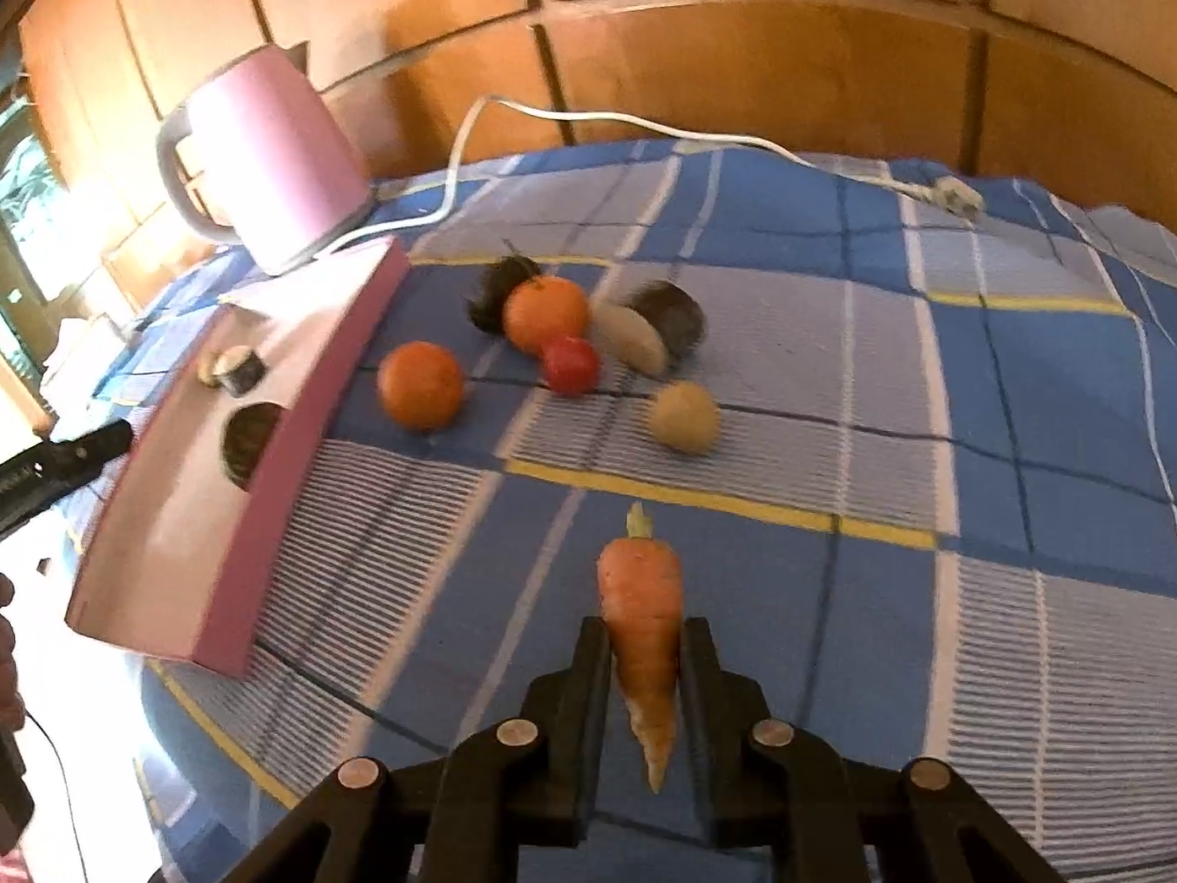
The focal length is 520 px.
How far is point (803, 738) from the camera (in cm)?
7.3
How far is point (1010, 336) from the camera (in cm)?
20.7
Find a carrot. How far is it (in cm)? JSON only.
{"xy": [642, 623], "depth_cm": 11.1}
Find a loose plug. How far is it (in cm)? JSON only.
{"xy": [950, 196], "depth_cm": 26.1}
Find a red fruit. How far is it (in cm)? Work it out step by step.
Location: (572, 365)
Edge pixels: (571, 335), (571, 397)
Span in the image = 397 - 335 = 62 px
True span ~ 2.6 cm
Depth = focal length * true span / span in the image = 520 * 2.6 / 62 = 21.8 cm
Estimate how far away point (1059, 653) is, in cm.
12.3
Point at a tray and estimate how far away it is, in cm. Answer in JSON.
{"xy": [317, 378], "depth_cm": 21.8}
